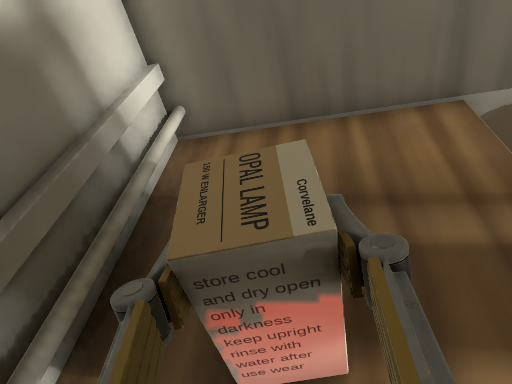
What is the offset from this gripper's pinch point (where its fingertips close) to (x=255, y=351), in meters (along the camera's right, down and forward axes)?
(-0.003, 0.058, 0.008)

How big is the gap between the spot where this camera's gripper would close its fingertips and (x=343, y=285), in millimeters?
116

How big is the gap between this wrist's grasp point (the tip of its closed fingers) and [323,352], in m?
0.071

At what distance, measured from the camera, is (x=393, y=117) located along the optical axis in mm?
426

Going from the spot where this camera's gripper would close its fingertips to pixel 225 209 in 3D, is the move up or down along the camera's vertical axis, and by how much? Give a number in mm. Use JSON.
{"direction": "up", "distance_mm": 18}

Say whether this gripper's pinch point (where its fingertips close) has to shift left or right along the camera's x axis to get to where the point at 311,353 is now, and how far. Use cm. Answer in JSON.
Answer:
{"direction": "right", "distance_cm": 2.8}

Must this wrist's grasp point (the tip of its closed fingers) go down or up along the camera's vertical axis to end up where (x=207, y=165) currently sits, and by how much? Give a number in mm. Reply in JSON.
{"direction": "up", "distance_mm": 40}

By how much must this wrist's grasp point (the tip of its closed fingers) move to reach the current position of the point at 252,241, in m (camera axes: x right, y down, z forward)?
(-0.004, -0.007, -0.042)

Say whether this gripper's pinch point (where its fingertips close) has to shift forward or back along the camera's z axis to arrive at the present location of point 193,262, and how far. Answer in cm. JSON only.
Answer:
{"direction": "back", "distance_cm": 3.9}

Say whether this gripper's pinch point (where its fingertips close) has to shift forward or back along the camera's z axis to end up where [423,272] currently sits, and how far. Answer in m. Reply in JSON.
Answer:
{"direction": "forward", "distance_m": 0.080}

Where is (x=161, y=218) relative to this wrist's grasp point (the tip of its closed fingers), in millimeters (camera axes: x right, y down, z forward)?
(-105, 3, 194)

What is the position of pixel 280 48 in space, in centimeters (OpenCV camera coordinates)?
(3.0, -17.3, 40.6)

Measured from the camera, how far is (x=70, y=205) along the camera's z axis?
0.908ft

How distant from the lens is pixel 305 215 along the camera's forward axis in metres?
0.133

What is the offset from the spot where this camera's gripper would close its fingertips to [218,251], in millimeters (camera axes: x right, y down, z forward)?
(-17, -3, -42)

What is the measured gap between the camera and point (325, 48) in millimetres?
401

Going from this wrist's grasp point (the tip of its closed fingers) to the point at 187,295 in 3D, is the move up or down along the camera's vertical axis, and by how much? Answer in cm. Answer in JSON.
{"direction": "down", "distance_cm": 1.8}

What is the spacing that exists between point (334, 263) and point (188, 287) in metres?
0.061

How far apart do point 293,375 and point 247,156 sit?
0.131 metres

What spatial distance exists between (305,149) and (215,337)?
0.341 ft
